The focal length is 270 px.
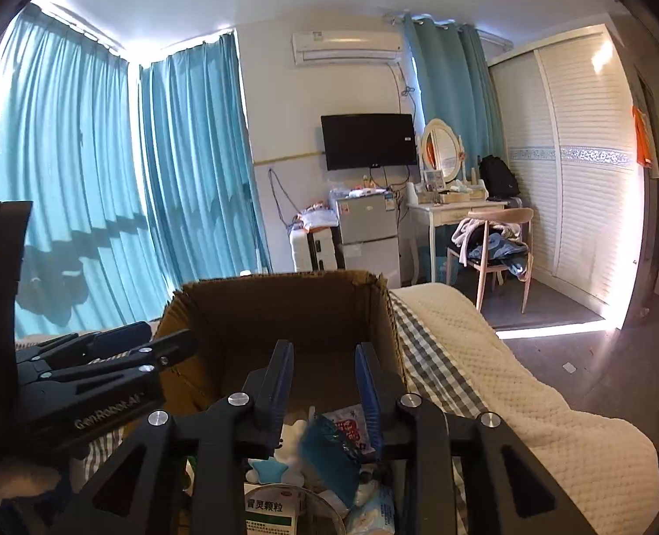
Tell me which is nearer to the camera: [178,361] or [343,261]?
[178,361]

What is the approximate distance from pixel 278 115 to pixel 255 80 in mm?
375

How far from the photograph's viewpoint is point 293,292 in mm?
276

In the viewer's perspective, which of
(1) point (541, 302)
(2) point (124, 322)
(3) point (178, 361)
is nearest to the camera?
(3) point (178, 361)

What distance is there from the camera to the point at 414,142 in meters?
1.91

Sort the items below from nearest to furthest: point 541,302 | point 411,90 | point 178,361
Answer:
point 178,361 < point 541,302 < point 411,90

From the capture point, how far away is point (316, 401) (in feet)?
0.96

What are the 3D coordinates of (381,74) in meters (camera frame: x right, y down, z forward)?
(0.427, -1.560, 1.756)

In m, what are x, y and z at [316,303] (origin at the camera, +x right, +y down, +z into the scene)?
(-0.013, 0.038, 0.285)

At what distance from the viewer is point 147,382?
8.9 centimetres

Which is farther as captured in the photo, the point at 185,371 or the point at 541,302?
the point at 541,302

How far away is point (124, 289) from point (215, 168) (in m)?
1.13

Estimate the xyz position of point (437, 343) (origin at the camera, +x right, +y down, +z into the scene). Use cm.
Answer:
(15.9, 11.0, 36.7)

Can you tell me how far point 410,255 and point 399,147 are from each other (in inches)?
34.34

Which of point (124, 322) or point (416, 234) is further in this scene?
point (416, 234)

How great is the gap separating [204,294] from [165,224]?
208.7 centimetres

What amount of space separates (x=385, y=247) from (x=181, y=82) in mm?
2142

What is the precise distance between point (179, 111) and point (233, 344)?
2231 millimetres

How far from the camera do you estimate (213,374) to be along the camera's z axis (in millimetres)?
305

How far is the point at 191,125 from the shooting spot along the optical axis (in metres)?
1.75

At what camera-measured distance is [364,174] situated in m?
1.97

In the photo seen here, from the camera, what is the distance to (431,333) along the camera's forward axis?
1.284 ft

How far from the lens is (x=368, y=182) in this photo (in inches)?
77.03
